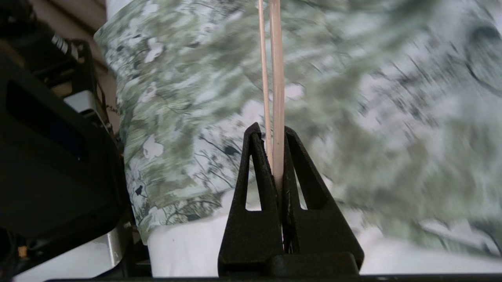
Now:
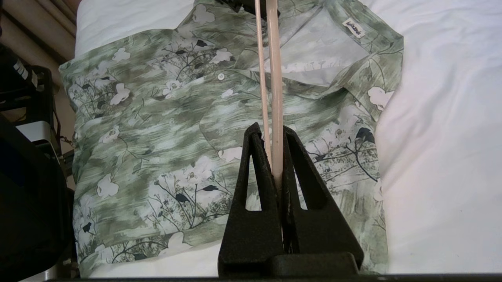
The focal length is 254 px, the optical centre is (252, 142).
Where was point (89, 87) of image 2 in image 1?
[123, 48]
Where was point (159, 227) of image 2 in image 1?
[210, 185]
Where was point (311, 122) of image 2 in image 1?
[386, 38]
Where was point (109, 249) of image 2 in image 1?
[161, 211]
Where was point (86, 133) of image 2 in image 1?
[126, 96]
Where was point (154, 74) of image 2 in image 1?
[185, 20]
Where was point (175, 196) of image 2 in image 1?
[224, 150]
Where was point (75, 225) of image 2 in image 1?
[129, 189]
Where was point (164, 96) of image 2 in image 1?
[199, 42]
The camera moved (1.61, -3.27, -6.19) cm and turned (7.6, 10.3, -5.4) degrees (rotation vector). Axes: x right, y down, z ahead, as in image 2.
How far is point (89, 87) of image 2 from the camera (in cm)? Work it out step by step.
Match in image 1: (123, 48)
Lens distortion: small
Without the rotation = (123, 48) rotated by (-7.6, -10.3, 5.4) degrees = (76, 62)
Parallax in y = 62 - 87 = -25 px
Pixels from centre = 62 - 142 = -80 px
Depth = (focal length * move down - pixels from centre * move ahead) / parallax = (254 * (-3.27) - (-80) * (-6.19)) / (-25) = (-830.58 - 495.2) / (-25) = -1325.78 / (-25) = 53.0 cm
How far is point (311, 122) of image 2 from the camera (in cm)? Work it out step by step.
Match in image 1: (386, 38)
Lens distortion: small
Without the rotation = (386, 38) rotated by (-7.6, -10.3, 5.4) degrees = (335, 91)
Parallax in y = 91 - 122 = -31 px
Pixels from centre = 91 - 142 = -51 px
Depth = (focal length * move down - pixels from centre * move ahead) / parallax = (254 * (-3.27) - (-51) * (-6.19)) / (-31) = (-830.58 - 315.69) / (-31) = -1146.27 / (-31) = 37.0 cm
